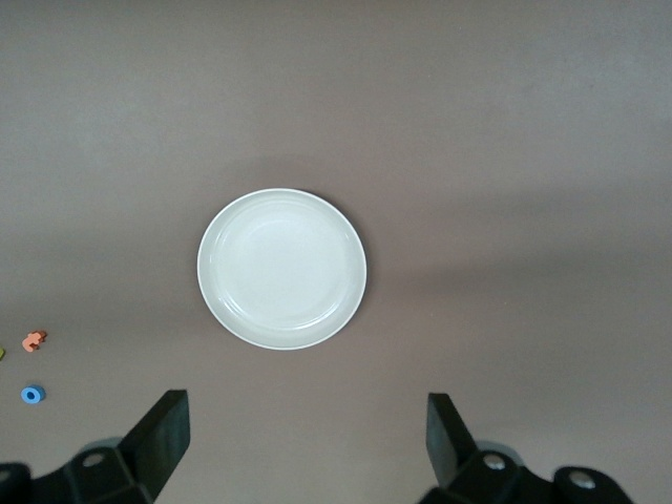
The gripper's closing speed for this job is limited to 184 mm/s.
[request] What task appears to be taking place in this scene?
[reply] Possibly placing small pieces onto a plate
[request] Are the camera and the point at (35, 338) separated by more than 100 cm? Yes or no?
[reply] No
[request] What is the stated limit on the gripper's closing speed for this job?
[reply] The gripper's closing speed is limited to 184 mm/s.
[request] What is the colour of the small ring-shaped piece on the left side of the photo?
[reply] Blue
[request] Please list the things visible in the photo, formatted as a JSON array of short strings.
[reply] ["round white plate", "small orange piece", "small blue ring-shaped piece", "small yellow-green piece at the left edge", "two black gripper fingers", "plain grey-beige surface"]
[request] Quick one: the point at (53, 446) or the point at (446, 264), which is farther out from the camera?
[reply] point at (53, 446)
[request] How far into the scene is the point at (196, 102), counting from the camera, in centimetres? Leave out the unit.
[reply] 45.4
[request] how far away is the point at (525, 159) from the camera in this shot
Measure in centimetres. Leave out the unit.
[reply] 46.5
